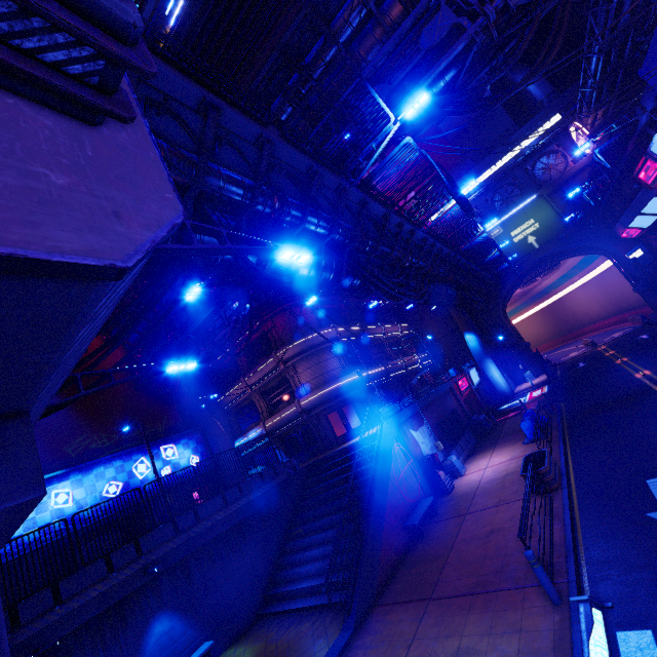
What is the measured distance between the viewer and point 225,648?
1275 cm

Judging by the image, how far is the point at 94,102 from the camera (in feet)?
8.59

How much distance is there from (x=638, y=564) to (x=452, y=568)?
496 centimetres

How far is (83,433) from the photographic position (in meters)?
19.2

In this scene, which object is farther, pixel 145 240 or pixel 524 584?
pixel 524 584

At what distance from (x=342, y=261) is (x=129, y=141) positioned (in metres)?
9.64

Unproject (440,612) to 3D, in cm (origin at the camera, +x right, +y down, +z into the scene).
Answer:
(304, 768, 889)

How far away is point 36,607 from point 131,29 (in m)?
15.1

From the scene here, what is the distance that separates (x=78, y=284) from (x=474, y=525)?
48.6ft

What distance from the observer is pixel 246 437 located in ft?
102

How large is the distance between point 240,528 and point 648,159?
30.2 meters

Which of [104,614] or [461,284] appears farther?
[461,284]

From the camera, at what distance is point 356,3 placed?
1143 cm

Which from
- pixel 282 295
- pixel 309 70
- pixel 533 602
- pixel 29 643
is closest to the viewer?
pixel 309 70

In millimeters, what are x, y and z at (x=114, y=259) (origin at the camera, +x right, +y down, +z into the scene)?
(-1512, -489, 2320)

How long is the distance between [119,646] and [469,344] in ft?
122

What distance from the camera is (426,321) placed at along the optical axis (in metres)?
45.2

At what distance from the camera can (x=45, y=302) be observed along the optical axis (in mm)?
2348

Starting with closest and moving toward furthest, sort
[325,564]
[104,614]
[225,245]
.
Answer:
[225,245] < [104,614] < [325,564]

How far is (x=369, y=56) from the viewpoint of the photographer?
492 inches

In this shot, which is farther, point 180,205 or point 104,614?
point 104,614

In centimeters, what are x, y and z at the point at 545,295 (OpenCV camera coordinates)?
(4032, -620, 6100)

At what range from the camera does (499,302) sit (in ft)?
137
